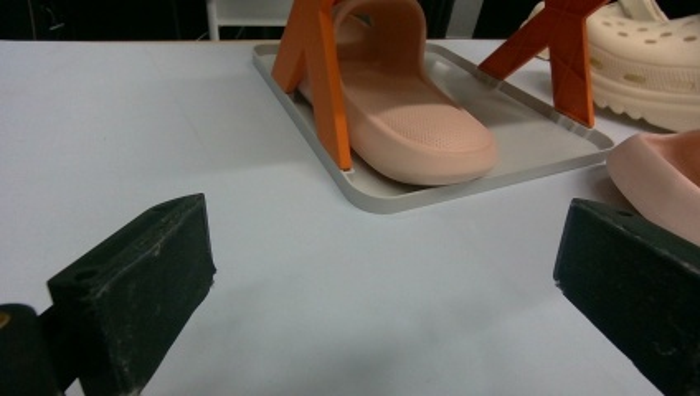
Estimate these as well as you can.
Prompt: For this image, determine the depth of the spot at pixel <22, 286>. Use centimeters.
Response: 14.3cm

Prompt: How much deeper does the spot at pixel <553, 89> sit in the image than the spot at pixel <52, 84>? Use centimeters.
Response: 5.8cm

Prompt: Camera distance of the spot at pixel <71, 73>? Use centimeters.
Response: 28.8cm

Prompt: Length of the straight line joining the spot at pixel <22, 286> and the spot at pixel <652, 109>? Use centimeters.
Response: 48.7cm

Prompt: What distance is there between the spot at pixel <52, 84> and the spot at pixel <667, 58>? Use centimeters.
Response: 52.2cm

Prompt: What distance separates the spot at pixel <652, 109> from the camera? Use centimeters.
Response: 34.6cm

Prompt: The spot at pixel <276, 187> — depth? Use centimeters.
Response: 21.1cm

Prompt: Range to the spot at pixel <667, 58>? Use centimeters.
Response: 32.6cm

